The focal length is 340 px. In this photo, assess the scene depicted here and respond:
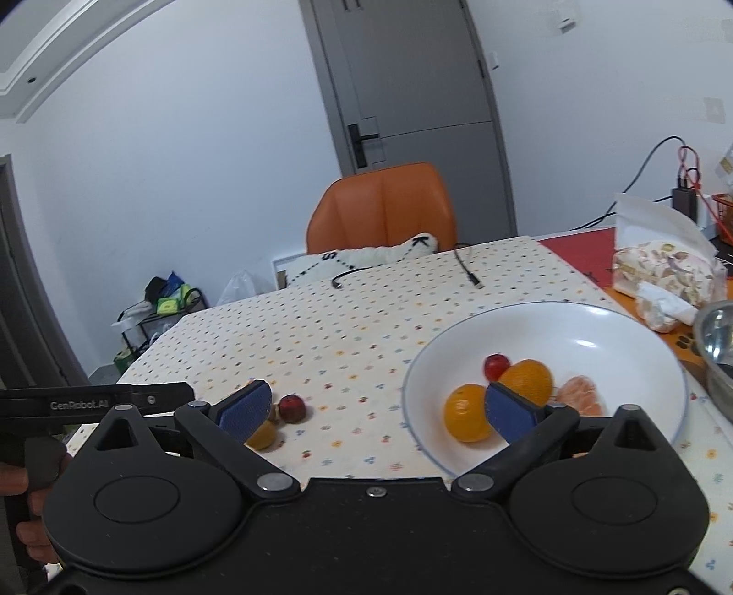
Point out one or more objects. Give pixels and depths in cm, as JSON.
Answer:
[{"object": "red plum", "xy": [292, 407], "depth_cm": 27.8}, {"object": "small red fruit", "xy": [496, 365], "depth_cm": 25.4}]

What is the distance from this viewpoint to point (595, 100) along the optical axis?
2.491ft

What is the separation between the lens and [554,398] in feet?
0.727

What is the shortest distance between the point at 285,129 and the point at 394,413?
170.3cm

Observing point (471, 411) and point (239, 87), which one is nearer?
point (471, 411)

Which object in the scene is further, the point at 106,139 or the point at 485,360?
the point at 106,139

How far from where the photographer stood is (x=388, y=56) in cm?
142.4

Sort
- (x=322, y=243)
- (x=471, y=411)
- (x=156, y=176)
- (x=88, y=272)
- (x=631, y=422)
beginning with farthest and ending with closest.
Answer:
1. (x=88, y=272)
2. (x=156, y=176)
3. (x=322, y=243)
4. (x=471, y=411)
5. (x=631, y=422)

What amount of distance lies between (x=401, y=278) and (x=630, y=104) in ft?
2.701

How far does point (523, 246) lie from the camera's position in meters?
0.545

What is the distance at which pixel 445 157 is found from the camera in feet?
5.401

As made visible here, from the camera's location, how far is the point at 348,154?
5.342 feet

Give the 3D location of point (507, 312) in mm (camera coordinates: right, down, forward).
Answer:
(119, 10, 295)

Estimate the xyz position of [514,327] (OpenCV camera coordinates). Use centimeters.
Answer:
(12.3, 2.3, 28.8)

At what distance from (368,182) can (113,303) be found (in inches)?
81.33

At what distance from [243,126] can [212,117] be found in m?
0.203

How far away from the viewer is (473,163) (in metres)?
1.660

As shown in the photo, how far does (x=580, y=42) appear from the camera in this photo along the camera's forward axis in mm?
683
